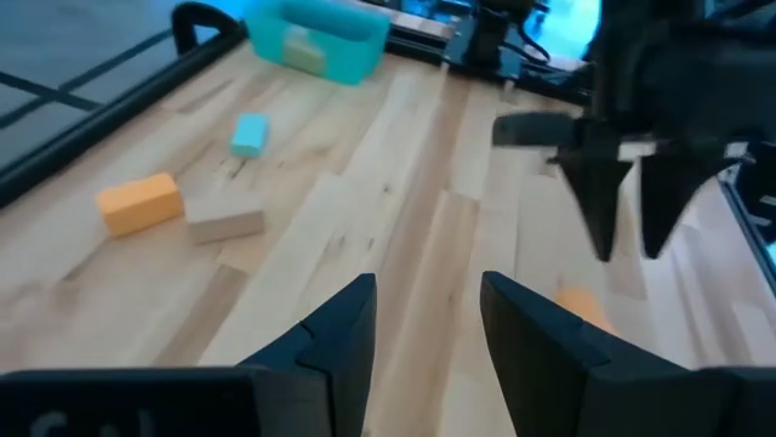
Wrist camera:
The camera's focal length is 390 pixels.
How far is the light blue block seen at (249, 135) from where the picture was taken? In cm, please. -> I'd estimate 43.4 cm.
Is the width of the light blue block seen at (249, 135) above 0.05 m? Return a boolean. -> False
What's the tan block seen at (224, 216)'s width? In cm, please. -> Roughly 3.9 cm.
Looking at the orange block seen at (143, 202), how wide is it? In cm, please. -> It measures about 4.1 cm.
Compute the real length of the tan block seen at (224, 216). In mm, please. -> I make the tan block seen at (224, 216) about 61 mm.
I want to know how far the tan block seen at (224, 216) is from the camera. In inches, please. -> I'd say 13.2 in.
